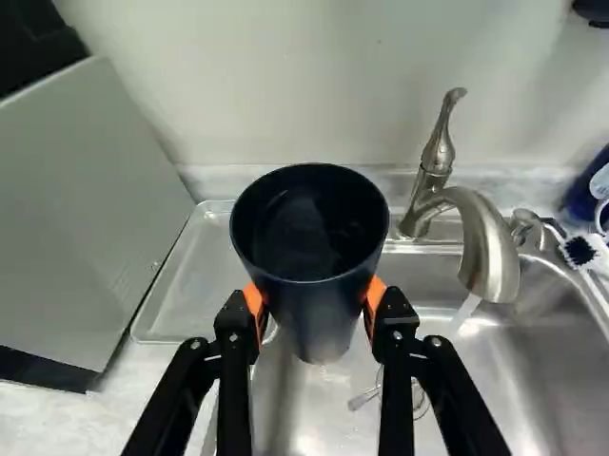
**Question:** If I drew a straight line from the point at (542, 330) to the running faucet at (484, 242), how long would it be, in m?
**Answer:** 0.408

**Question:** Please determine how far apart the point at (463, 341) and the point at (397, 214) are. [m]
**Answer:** 0.335

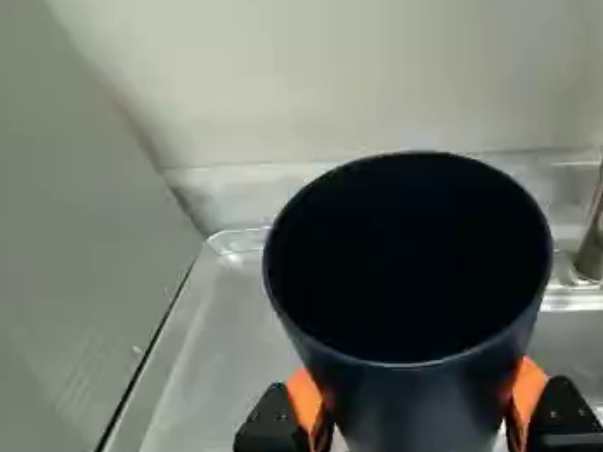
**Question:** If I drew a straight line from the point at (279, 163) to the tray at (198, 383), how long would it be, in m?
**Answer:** 0.271

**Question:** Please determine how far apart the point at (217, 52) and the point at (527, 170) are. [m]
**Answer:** 0.348

